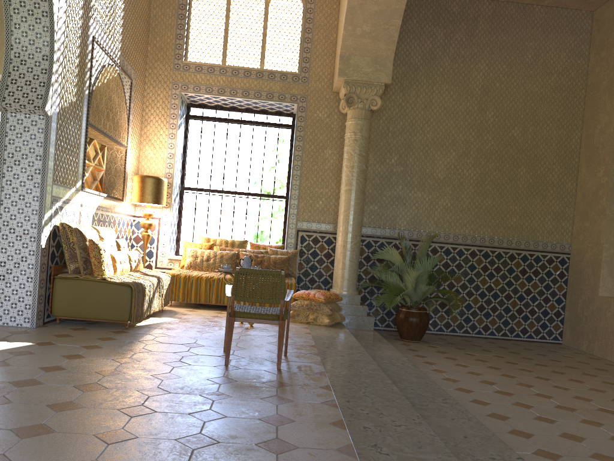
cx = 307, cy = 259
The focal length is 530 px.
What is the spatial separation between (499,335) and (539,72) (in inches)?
261

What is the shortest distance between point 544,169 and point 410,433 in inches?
422

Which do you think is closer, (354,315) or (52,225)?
(52,225)

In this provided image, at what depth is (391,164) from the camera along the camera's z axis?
513 inches

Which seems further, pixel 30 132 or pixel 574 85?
pixel 574 85

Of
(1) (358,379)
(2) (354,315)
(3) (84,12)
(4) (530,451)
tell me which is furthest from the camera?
(2) (354,315)

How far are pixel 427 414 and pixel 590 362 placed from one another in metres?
7.08

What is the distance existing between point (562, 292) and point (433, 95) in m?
5.88

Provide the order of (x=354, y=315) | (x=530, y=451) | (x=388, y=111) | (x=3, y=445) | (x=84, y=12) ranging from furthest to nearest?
(x=388, y=111)
(x=354, y=315)
(x=84, y=12)
(x=530, y=451)
(x=3, y=445)

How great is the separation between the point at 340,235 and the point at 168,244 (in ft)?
13.6

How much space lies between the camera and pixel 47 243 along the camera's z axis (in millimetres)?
8017

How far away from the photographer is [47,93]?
760cm

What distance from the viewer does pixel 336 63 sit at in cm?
1237

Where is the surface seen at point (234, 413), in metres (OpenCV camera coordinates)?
(-0.65, 1.35, 4.70)

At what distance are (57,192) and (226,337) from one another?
361 cm

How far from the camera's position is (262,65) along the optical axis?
13.0m

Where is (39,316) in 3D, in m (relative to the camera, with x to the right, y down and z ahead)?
(-4.01, 0.85, 7.96)

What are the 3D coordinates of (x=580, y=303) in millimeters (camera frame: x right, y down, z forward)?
(6566, 1038, 12764)

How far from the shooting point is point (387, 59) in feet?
38.9

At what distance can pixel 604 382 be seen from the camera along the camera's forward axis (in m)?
9.22

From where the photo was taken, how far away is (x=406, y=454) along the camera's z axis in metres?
4.08

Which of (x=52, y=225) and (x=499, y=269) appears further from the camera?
(x=499, y=269)

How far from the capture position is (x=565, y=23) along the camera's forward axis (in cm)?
1320
